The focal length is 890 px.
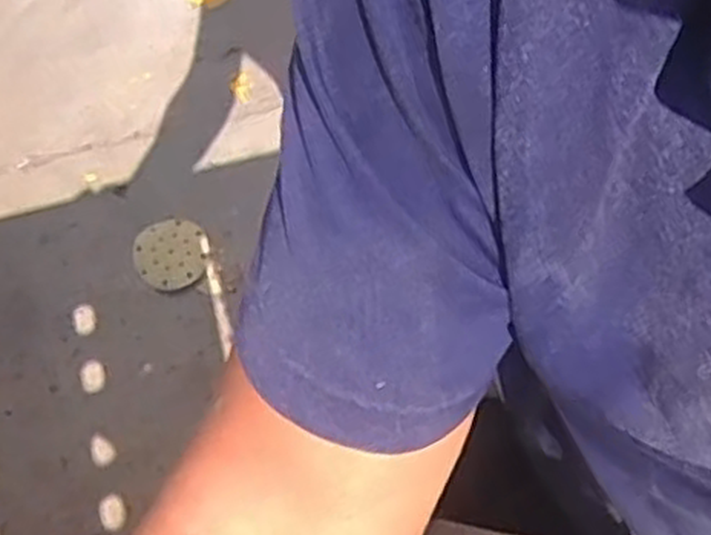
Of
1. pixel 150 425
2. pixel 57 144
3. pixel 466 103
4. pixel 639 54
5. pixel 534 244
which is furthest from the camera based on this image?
pixel 57 144

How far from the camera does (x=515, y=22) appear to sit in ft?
0.65

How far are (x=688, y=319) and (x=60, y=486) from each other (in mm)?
1383

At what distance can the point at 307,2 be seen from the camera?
247mm

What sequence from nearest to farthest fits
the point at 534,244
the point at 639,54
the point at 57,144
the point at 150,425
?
the point at 639,54 → the point at 534,244 → the point at 150,425 → the point at 57,144

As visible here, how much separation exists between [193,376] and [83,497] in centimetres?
26.0

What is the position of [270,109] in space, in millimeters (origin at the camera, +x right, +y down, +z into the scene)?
(-162, -300, 1690)

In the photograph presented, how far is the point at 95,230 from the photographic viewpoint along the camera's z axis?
5.212ft

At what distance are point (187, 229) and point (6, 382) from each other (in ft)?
1.31

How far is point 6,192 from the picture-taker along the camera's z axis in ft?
5.37

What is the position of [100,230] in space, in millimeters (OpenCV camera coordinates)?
(-454, -66, 1589)

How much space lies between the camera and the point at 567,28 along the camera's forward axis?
201 mm

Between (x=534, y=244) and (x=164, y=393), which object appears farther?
(x=164, y=393)

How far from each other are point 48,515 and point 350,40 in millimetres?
1380

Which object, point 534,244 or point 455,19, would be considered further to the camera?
point 534,244

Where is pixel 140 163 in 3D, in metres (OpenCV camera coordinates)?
(-0.401, -0.194, 1.660)

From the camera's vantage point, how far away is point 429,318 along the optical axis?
263 mm

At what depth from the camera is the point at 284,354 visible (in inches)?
11.22

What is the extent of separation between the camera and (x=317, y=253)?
0.876 ft

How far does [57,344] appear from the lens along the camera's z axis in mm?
1532

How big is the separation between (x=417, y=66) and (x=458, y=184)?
0.110 feet

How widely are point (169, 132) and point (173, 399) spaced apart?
51.0cm
